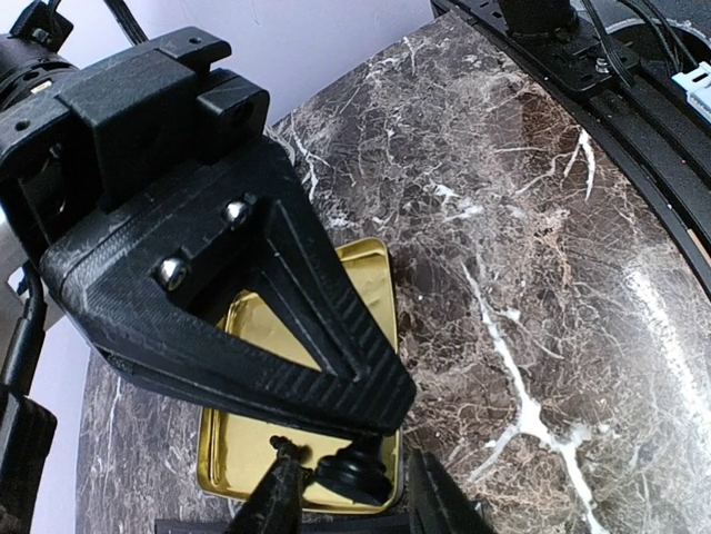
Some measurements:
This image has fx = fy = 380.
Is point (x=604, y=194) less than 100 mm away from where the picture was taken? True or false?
false
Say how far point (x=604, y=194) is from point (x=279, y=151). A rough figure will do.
approximately 192 mm
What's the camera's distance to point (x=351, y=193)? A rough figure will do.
approximately 314 mm
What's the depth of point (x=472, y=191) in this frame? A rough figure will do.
approximately 245 mm
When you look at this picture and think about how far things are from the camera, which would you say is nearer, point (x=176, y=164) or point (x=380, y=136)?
point (x=176, y=164)
